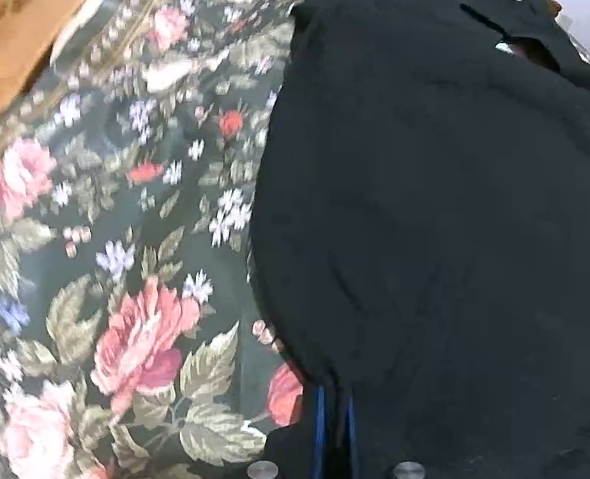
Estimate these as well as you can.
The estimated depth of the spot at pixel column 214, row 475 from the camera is 4 inches.
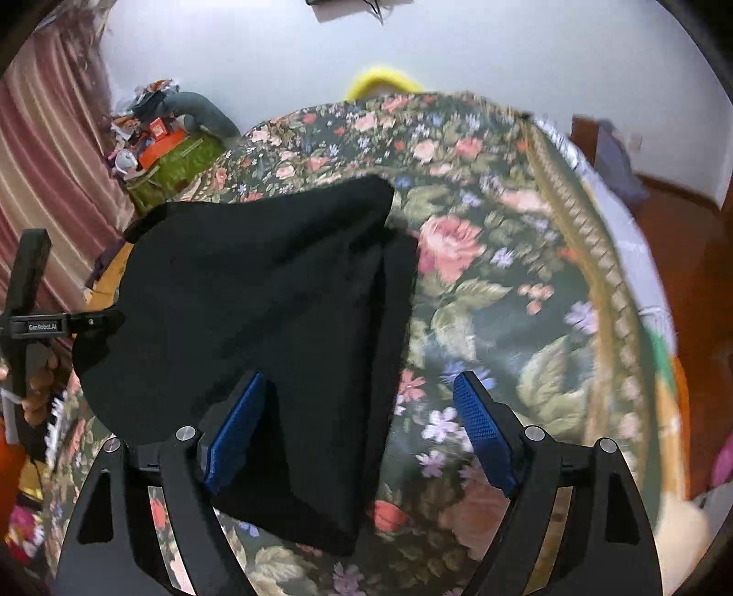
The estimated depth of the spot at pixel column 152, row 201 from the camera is 51 inches.
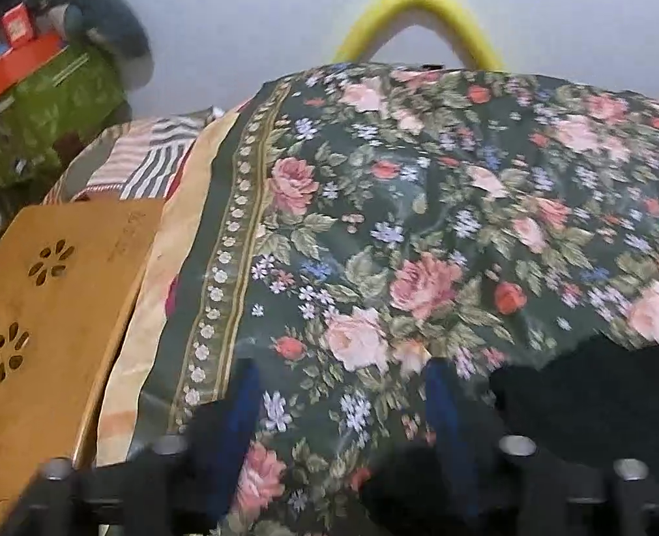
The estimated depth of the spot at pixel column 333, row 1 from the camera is 38 inches.
